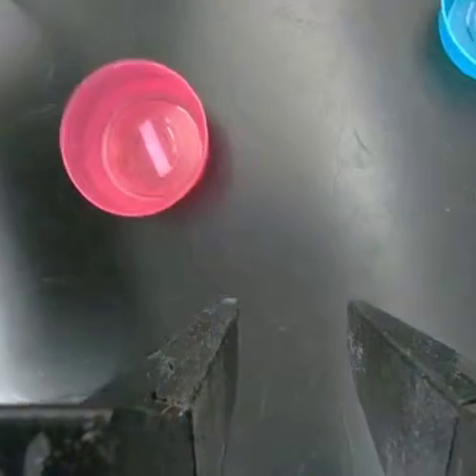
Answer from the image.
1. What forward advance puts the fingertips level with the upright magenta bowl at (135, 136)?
27.9cm
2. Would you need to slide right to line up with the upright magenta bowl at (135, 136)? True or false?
false
